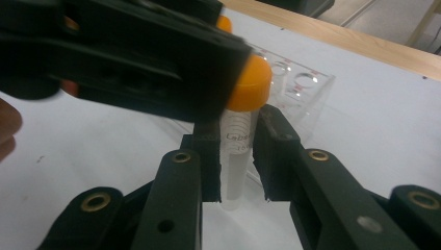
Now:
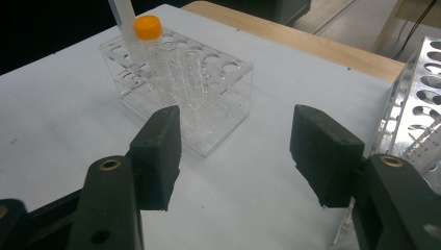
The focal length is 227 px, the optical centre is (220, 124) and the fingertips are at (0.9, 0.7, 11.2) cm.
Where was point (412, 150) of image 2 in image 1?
out of view
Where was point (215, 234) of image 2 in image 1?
out of view
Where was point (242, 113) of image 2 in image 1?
[305, 132]
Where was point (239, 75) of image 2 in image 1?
[318, 92]
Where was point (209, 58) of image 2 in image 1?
[275, 68]
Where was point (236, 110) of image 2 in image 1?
[304, 133]
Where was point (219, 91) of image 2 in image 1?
[300, 114]
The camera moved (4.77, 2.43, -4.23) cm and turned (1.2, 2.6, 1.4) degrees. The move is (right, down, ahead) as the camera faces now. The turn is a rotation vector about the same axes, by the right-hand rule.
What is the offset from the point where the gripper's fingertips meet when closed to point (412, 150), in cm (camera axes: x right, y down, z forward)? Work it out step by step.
Same point in image 1: out of view, so can't triangulate
Depth ≈ 14.6 cm
Right of the camera ≈ 12.5 cm
Down from the camera ≈ 1.7 cm
From the fingertips = (right, down, depth) - fingertips = (12.5, 1.7, 14.6) - (0.9, 0.7, 11.2) = (11.6, 1.0, 3.4) cm
If I closed now, would that point be between the fingertips? no
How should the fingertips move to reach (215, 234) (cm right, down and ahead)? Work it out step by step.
Same point in image 1: out of view, so can't triangulate
Depth ≈ 18.8 cm
Right of the camera = (x - centre x) · depth / focal length = (215 - 220) · 18.8 / 227 = -0.4 cm
Down from the camera = (y - centre y) · depth / focal length = (234 - 124) · 18.8 / 227 = 9.1 cm
From the fingertips = (right, down, depth) - fingertips = (-0.4, 9.1, 18.8) - (0.9, 0.7, 11.2) = (-1.3, 8.4, 7.6) cm
If I closed now, would that point be between the fingertips? no
